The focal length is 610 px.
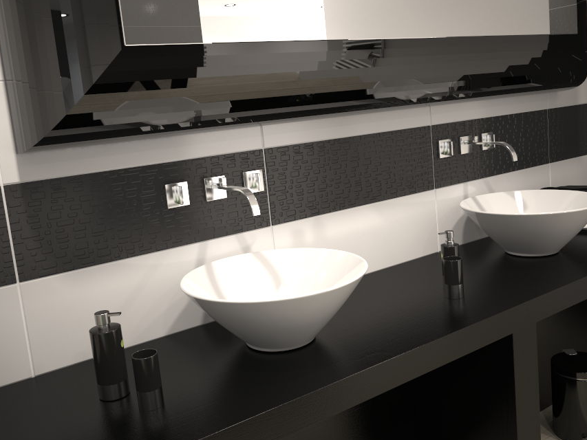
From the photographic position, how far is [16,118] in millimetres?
1608

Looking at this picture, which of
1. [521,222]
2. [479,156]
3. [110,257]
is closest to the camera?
[110,257]

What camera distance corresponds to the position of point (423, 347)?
1727mm

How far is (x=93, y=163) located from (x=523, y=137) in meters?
2.11

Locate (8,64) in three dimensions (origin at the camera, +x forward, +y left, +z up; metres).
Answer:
(1.58, 0.75, 0.41)

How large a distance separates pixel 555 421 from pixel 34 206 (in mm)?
2317

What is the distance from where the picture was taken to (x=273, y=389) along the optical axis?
1.54m

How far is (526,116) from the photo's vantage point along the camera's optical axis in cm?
299

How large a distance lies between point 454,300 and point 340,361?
1.91 feet

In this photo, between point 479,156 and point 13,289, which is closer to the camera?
point 13,289

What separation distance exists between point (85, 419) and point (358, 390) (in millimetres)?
681

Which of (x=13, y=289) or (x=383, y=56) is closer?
(x=13, y=289)

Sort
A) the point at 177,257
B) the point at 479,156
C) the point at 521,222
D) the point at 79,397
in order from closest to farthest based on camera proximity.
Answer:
the point at 79,397 → the point at 177,257 → the point at 521,222 → the point at 479,156

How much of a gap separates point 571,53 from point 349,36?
1.31 metres

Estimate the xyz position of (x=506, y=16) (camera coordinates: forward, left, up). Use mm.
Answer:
(2428, -850, 816)

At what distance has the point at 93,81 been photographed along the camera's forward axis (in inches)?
60.3

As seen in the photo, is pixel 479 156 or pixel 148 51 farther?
pixel 479 156

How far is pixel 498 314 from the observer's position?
1911 millimetres

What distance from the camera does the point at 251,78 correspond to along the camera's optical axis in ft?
5.91

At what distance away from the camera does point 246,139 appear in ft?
6.86

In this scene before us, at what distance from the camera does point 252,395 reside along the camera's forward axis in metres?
1.52

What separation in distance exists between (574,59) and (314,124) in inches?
53.5

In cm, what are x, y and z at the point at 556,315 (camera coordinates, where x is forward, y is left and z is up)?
(296, -126, -46)
